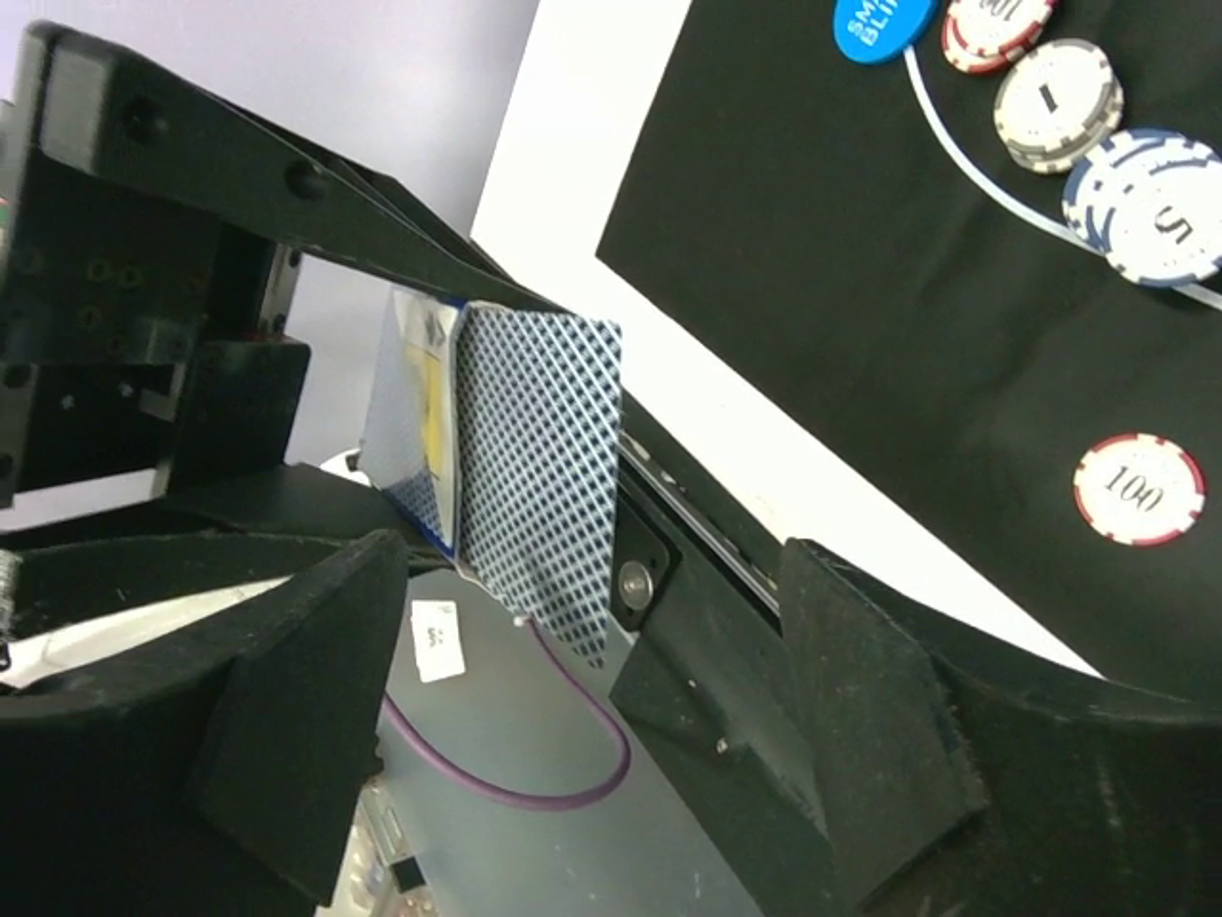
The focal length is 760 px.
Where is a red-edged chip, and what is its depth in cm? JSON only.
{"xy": [1012, 33], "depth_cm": 29.0}
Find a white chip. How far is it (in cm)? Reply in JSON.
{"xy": [1138, 488], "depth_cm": 26.6}
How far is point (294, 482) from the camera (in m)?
0.22
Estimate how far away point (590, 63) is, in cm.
50.9
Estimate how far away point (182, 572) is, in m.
0.17
